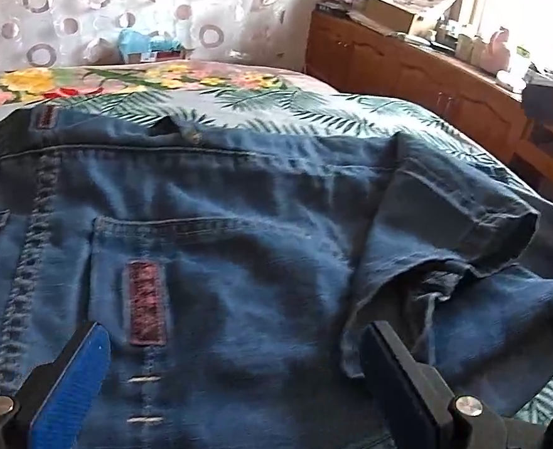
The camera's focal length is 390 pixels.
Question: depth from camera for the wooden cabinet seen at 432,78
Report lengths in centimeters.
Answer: Seen from the camera, the wooden cabinet seen at 432,78 lies at a depth of 145.8 centimeters.

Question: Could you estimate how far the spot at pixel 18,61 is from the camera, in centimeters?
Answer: In camera coordinates, the spot at pixel 18,61 has a depth of 146.9 centimeters.

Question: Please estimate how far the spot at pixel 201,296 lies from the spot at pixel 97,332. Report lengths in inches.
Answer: In the real scene, the spot at pixel 201,296 and the spot at pixel 97,332 are separated by 2.7 inches, point to point.

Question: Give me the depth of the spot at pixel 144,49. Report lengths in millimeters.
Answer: Along the camera's viewing axis, the spot at pixel 144,49 is 1657 millimeters out.

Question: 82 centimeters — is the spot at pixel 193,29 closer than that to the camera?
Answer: no

